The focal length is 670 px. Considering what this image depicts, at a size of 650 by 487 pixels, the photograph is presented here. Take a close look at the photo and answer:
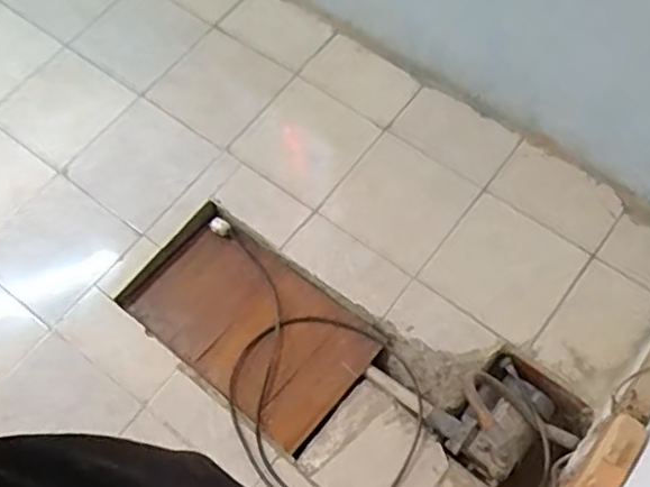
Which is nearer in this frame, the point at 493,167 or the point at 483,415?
the point at 483,415

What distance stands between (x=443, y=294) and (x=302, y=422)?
43.2 cm

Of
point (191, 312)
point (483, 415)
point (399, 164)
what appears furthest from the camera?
point (399, 164)

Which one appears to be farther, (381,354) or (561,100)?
(561,100)

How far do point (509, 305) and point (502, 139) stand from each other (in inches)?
18.66

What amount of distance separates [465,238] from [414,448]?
1.711ft

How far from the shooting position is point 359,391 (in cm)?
145.9

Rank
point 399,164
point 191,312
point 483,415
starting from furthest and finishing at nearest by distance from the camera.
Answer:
point 399,164 > point 191,312 > point 483,415

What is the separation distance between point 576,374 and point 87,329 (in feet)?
3.553

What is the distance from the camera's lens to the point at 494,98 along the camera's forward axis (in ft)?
5.862

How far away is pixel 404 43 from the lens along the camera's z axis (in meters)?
1.816

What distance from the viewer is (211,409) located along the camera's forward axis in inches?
56.53

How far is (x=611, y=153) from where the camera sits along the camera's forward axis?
166.7cm

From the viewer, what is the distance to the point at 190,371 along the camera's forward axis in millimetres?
1469

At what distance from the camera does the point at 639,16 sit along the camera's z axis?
1548mm

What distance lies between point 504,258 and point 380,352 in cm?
38.6

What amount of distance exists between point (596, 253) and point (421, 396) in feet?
1.812

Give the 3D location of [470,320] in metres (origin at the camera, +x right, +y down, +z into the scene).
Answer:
(0.330, 0.174, 1.520)

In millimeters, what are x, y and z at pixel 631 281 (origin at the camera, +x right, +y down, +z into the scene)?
(709, 87, 1550)

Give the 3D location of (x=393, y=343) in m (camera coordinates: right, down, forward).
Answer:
(0.152, 0.223, 1.498)

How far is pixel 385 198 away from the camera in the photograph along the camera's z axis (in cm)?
167.2

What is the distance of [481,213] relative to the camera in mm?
1665

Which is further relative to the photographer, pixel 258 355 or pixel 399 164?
pixel 399 164
